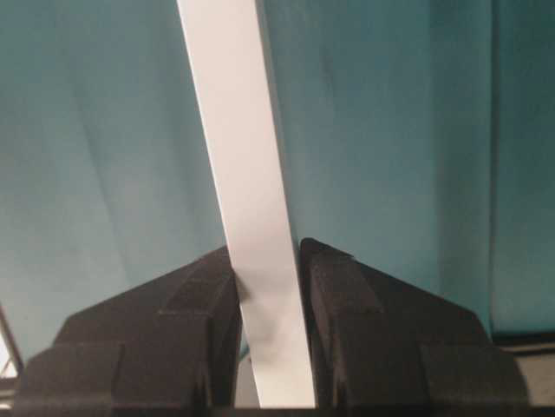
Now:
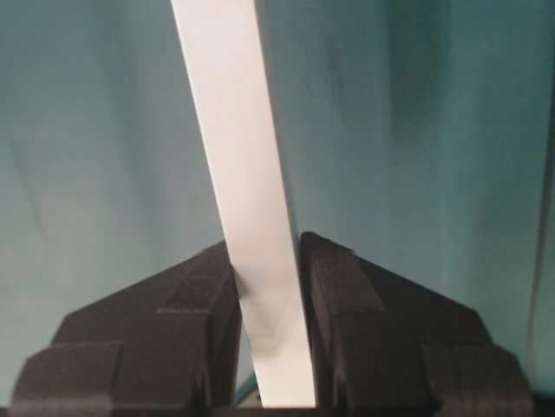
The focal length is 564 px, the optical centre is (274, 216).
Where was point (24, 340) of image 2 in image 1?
[93, 299]
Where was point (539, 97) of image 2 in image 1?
[480, 96]
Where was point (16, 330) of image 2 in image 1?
[86, 291]
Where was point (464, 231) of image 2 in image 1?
[432, 201]
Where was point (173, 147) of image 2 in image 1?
hidden
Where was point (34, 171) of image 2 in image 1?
[108, 161]
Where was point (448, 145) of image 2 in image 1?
[416, 134]
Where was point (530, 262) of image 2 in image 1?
[485, 224]
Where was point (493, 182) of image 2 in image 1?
[452, 162]
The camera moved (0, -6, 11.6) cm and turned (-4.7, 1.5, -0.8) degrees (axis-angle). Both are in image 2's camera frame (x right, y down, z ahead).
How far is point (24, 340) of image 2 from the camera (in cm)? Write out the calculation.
In image 1: (93, 299)
Lens distortion: small
Without the rotation = (93, 299) rotated by (4.7, -1.5, 0.8) degrees = (77, 250)
Parallax in y = 250 − 340 = -90 px
Pixels from centre = 250 − 216 = 34 px
Depth = (focal length × move down − pixels from centre × move ahead) ÷ parallax = (564 × (-6) − 34 × 11.6) ÷ (-90) = (-3384 − 394.4) ÷ (-90) = -3778.4 ÷ (-90) = 42.0 cm
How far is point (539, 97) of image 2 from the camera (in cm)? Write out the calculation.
In image 1: (480, 96)
Lens distortion: small
Without the rotation = (480, 96) rotated by (4.7, -1.5, 0.8) degrees = (470, 51)
Parallax in x = 470 − 539 = -69 px
Pixels from centre = 470 − 274 = 196 px
Depth = (focal length × move right − pixels from centre × move ahead) ÷ parallax = (564 × 0 − 196 × 11.6) ÷ (-69) = (0 − 2273.6) ÷ (-69) = -2273.6 ÷ (-69) = 33.0 cm
